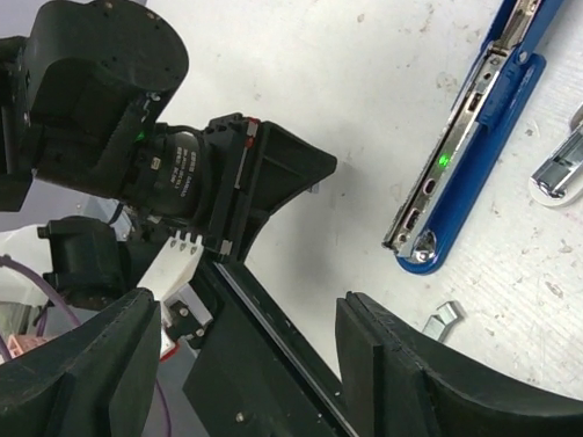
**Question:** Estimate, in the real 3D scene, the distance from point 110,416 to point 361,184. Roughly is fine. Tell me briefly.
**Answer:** About 32 cm apart.

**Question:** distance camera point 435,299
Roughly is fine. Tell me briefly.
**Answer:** I'd estimate 34 cm.

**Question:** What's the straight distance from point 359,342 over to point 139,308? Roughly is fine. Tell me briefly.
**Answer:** Looks like 5 cm.

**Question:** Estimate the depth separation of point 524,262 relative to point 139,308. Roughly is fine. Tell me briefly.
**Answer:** Roughly 18 cm farther from the camera.

